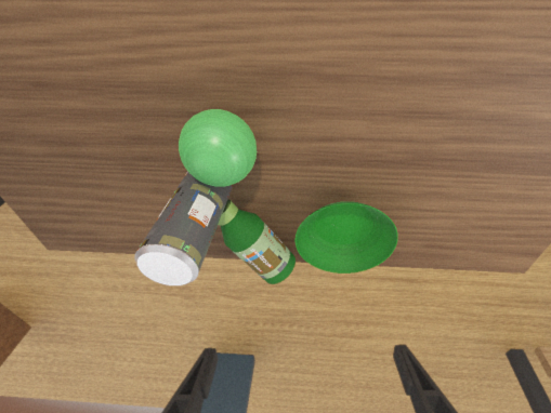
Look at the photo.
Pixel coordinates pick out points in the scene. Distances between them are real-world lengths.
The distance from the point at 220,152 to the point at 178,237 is 7.8 centimetres.
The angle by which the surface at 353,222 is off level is 0°.
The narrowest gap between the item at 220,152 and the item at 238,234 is 4.0 centimetres.
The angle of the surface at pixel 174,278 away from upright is 90°.
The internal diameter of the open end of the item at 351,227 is 12.1 centimetres.
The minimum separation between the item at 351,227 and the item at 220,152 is 8.4 centimetres.
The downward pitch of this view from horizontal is 49°.
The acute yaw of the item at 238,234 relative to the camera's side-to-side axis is 55°.
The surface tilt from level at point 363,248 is 49°.
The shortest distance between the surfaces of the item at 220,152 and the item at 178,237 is 0.6 centimetres.
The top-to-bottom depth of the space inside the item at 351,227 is 3.1 centimetres.
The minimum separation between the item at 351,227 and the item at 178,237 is 8.7 centimetres.
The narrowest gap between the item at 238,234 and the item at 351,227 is 1.9 centimetres.
